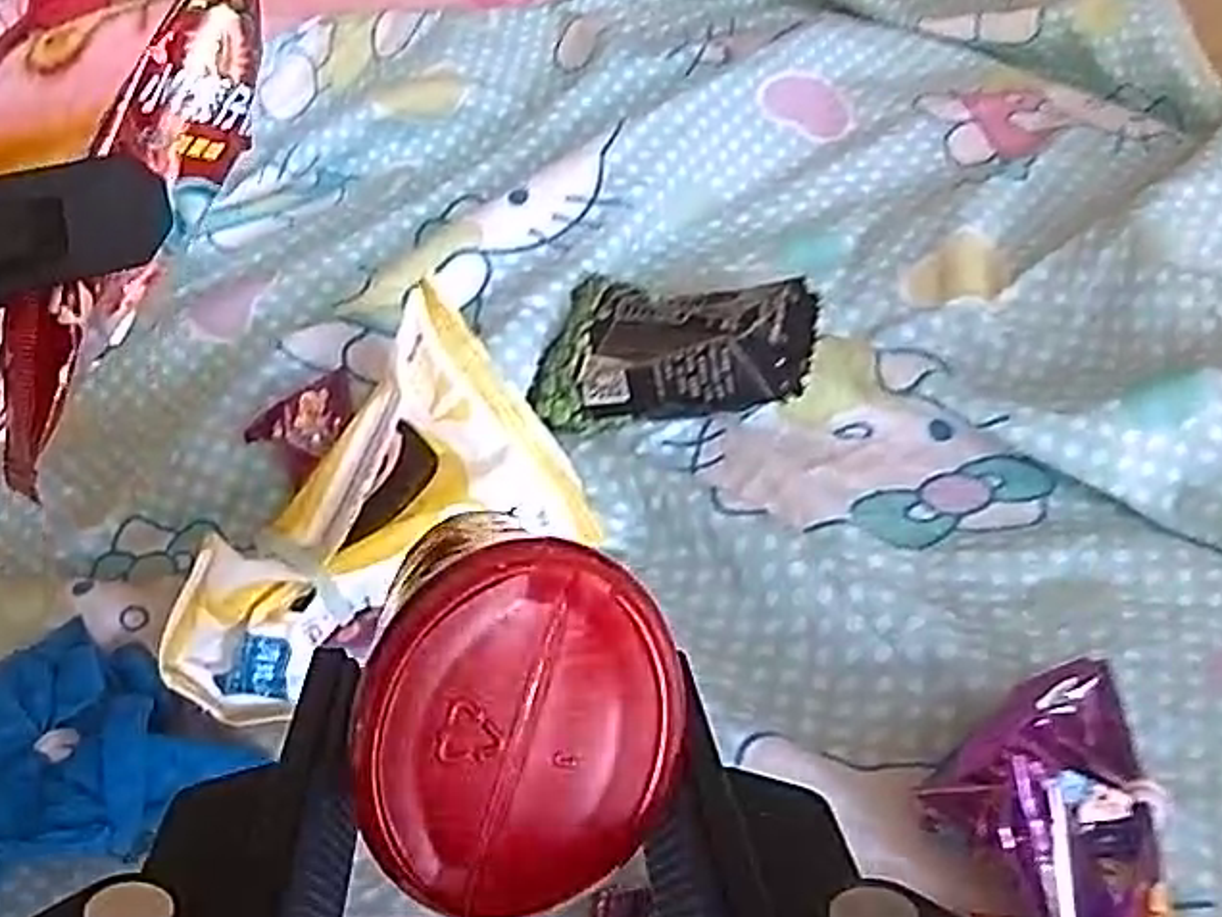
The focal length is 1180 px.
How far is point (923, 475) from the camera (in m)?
0.283
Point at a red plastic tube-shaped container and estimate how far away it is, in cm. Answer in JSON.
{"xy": [523, 700], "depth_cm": 9.3}
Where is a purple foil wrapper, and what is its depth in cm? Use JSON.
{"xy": [1046, 787], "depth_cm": 17.0}
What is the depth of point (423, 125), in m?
0.451
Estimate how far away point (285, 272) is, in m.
0.398
